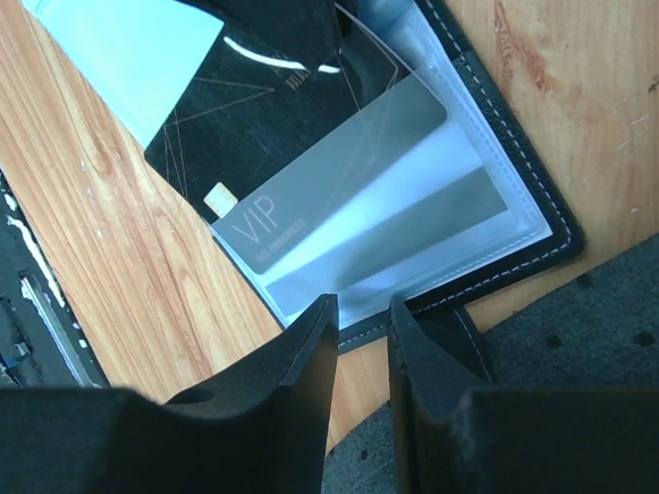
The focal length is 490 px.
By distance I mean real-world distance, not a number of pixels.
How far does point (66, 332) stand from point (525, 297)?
211 millimetres

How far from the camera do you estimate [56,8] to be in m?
0.149

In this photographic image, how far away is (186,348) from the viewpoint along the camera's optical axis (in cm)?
20.8

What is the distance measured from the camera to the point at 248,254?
162 millimetres

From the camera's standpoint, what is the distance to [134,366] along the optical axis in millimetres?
230

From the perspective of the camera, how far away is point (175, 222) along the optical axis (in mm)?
180

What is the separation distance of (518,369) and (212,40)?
0.410 ft

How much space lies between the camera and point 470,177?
12.2 centimetres

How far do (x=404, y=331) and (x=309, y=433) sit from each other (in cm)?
3.0

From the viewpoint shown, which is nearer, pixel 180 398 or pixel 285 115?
pixel 180 398

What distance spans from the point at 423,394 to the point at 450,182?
0.219 ft

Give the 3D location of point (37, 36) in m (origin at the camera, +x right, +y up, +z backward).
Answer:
(-0.096, 0.070, -0.170)

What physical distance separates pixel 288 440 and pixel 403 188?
74 mm

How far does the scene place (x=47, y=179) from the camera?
0.655ft

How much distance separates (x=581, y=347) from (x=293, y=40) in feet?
0.350

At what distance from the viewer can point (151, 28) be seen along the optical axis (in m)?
0.137

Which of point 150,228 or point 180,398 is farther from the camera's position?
point 150,228

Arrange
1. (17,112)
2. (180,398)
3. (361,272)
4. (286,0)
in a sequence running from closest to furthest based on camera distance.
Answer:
1. (180,398)
2. (286,0)
3. (361,272)
4. (17,112)

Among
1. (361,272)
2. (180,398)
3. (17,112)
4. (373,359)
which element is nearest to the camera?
(180,398)

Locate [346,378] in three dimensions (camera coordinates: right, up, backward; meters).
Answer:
(0.007, -0.048, -0.177)

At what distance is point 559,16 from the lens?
10.2cm

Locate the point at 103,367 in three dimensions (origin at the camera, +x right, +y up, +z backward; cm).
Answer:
(-10.5, -5.7, -24.2)
